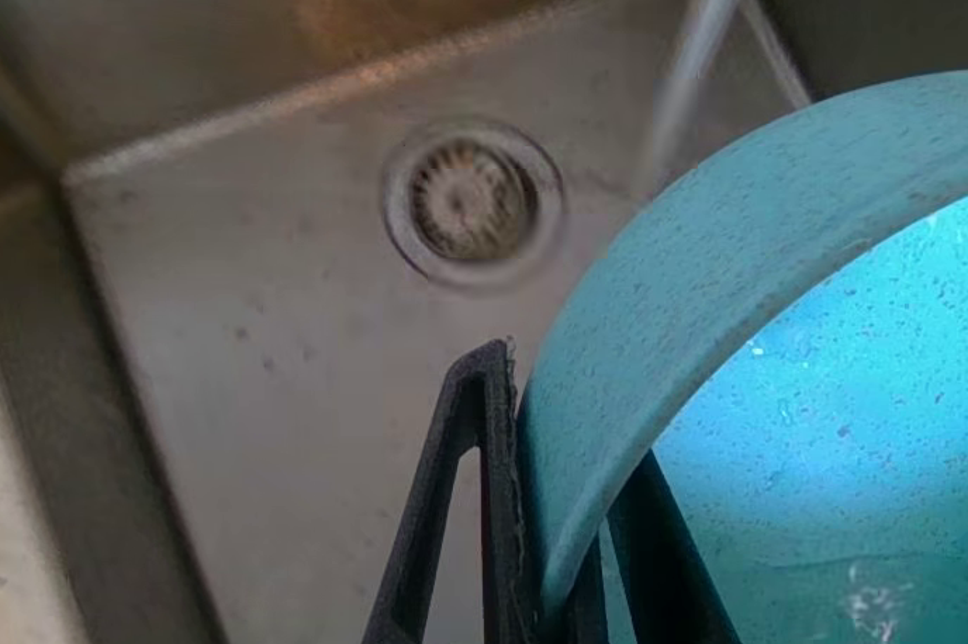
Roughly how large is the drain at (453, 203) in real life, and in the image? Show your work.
Actual size: about 11.9 cm
Edge pixels: (384, 203), (562, 203)
Size in the image = 562 - 384 = 178 px
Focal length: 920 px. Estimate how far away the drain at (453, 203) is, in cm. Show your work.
Depth = focal length * actual size / size in the image = 920 * 11.9 / 178 = 61.5 cm
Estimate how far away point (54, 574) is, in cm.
31.5
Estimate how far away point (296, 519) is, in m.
0.546
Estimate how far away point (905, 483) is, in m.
0.153
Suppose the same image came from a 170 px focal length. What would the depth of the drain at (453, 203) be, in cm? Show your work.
Depth = focal length * actual size / size in the image = 170 * 11.9 / 178 = 11.4 cm
